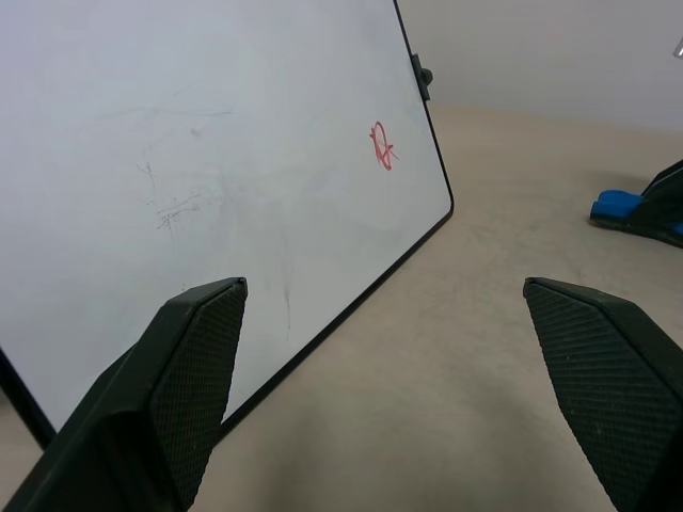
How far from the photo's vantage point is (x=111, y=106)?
136 mm

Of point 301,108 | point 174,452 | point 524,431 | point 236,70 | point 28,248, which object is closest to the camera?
point 174,452

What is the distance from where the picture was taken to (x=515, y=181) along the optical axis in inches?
14.51

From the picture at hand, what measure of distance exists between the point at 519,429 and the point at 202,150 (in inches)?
6.23

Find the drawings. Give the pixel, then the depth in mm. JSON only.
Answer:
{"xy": [380, 144], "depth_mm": 246}

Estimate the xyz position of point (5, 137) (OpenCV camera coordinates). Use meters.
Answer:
(-0.092, -0.033, 0.114)

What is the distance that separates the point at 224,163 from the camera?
0.548 ft

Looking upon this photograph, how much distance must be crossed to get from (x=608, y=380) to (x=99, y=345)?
133 mm

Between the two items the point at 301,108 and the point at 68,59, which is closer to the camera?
the point at 68,59

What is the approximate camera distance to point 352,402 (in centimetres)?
17.3

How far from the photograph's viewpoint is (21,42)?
0.389 feet

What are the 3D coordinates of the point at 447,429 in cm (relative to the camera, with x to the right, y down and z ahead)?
(4.0, 6.5, 15.8)

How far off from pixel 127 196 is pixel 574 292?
0.13 meters

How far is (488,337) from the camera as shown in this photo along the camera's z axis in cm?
20.0

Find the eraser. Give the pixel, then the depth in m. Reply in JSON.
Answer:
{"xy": [616, 206], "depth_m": 0.283}

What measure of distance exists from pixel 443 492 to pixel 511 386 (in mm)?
57

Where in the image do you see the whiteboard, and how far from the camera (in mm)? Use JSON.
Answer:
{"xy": [215, 160], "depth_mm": 164}

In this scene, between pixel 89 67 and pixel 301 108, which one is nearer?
pixel 89 67

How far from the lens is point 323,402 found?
0.569 ft

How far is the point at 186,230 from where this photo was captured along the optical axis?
0.501ft
